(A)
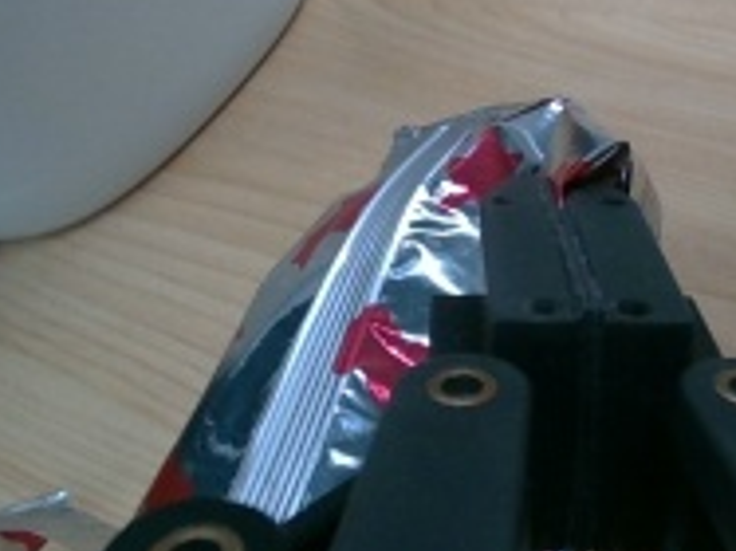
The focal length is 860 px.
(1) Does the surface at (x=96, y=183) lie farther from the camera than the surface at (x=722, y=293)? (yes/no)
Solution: Yes
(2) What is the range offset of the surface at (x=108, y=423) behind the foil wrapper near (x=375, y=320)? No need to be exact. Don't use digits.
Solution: One hundred fifteen millimetres
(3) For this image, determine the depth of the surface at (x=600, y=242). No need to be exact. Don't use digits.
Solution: Ninety-two millimetres
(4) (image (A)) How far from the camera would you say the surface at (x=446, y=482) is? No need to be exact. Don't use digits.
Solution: Sixty-one millimetres
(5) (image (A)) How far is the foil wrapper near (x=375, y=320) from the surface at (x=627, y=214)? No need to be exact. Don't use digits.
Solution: Thirty-seven millimetres
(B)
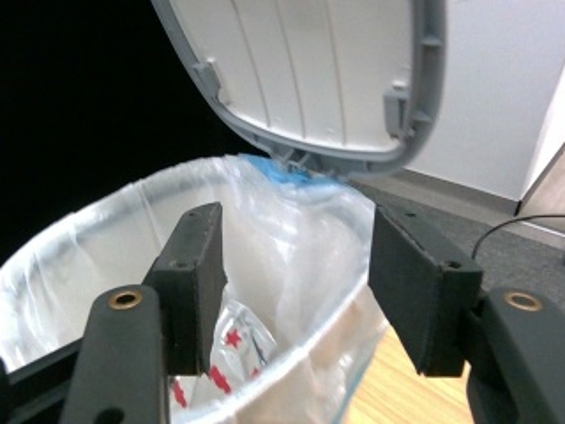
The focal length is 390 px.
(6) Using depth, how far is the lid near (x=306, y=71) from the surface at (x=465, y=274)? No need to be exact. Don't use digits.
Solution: One hundred eighty-four millimetres
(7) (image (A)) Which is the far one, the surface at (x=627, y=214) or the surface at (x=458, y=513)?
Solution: The surface at (x=627, y=214)
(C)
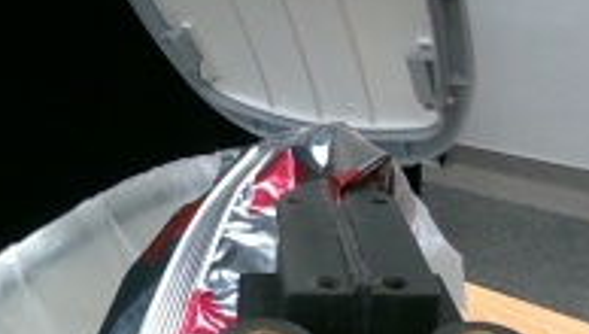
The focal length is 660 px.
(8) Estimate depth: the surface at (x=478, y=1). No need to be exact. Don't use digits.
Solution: One thousand eight hundred twenty-one millimetres
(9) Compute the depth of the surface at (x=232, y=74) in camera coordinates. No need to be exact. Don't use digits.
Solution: Three hundred sixty-five millimetres
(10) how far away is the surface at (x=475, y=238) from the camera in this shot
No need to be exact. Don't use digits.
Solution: One thousand seven hundred seventy-five millimetres
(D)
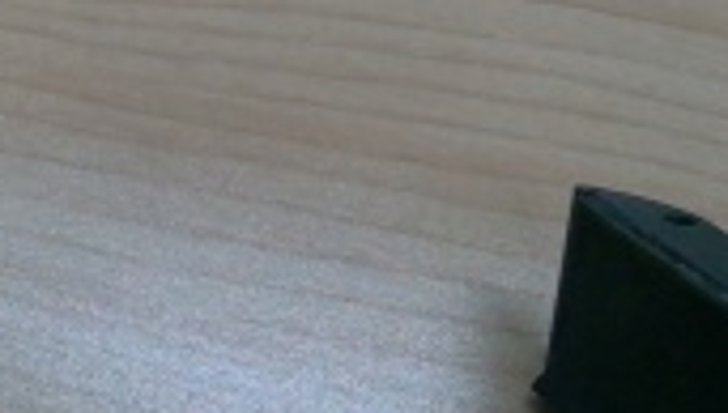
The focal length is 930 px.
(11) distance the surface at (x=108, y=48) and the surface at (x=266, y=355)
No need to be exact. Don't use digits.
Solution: Forty-eight millimetres
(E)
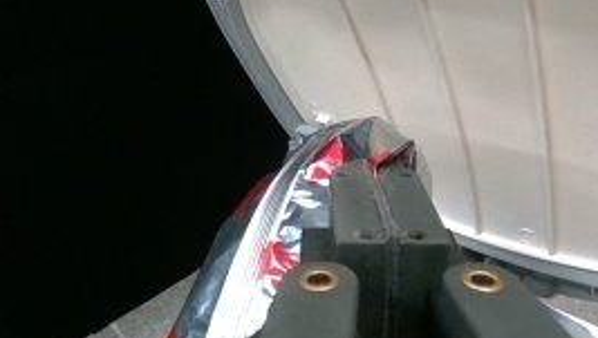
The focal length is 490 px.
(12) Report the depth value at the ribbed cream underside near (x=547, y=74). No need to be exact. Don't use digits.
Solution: One hundred thirty-four millimetres
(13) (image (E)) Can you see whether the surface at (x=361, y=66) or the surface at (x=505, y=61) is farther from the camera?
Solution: The surface at (x=361, y=66)
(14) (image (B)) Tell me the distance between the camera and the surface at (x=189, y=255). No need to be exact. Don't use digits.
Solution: Seventy-seven millimetres
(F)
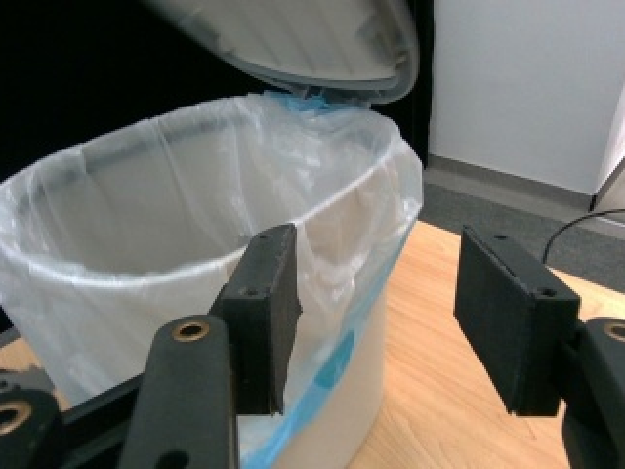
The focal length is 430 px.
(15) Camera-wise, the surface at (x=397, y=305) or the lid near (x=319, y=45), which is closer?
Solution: The lid near (x=319, y=45)
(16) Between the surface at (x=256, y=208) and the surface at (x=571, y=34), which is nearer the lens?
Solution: The surface at (x=256, y=208)
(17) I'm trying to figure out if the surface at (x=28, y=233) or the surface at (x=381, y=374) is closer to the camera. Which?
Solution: The surface at (x=28, y=233)
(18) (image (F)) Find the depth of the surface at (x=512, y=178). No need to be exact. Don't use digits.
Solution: One thousand seven hundred forty-one millimetres
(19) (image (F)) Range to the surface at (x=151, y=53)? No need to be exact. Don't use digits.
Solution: One thousand one hundred forty-eight millimetres
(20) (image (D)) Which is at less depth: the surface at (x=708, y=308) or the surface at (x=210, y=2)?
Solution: The surface at (x=708, y=308)
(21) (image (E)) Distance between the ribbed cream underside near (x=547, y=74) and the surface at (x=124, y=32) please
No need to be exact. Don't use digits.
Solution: One thousand thirty-nine millimetres
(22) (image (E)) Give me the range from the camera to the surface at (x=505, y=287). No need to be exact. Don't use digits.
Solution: Sixty-eight millimetres
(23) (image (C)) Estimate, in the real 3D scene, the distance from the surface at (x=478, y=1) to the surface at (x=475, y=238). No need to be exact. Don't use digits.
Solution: Six hundred forty millimetres
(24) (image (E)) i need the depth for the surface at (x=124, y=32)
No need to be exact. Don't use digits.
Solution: One thousand forty-two millimetres
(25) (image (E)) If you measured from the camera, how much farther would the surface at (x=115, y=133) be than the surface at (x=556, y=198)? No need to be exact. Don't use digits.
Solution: Nine hundred thirty-seven millimetres
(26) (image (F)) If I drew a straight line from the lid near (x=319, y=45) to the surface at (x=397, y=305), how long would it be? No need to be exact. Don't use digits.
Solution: Two hundred eighty-nine millimetres
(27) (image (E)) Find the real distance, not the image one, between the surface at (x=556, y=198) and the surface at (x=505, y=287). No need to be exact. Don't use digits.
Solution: One hundred seventeen millimetres
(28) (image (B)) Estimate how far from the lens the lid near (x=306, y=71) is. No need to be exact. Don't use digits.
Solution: Two hundred twenty-nine millimetres
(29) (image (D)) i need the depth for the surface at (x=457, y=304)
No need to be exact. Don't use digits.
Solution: One hundred fifteen millimetres
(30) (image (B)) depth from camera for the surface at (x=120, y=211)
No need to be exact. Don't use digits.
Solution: Two hundred seventy-two millimetres
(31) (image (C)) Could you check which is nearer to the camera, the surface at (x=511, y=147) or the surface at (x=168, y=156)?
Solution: The surface at (x=168, y=156)
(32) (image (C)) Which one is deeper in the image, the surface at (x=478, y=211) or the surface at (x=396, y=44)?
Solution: The surface at (x=478, y=211)
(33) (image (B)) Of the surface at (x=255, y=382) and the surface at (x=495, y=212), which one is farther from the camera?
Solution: The surface at (x=495, y=212)
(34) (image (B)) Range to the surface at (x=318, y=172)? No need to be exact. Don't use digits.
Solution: Two hundred seventy-three millimetres
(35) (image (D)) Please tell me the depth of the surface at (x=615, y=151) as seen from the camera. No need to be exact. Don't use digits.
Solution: One hundred thirty millimetres
